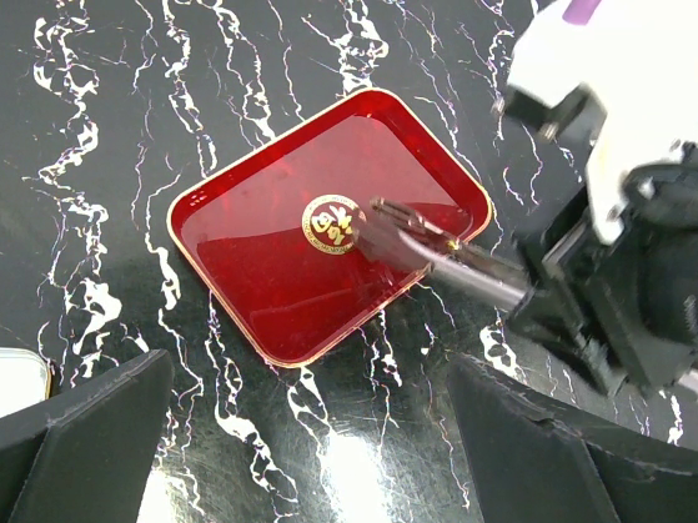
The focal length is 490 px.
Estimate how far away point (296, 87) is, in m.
0.452
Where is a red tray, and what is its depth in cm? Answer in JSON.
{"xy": [262, 230], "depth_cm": 40.1}
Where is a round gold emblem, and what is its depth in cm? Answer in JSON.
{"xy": [330, 215], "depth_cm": 41.4}
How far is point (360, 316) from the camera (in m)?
0.380
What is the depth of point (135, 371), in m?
0.121
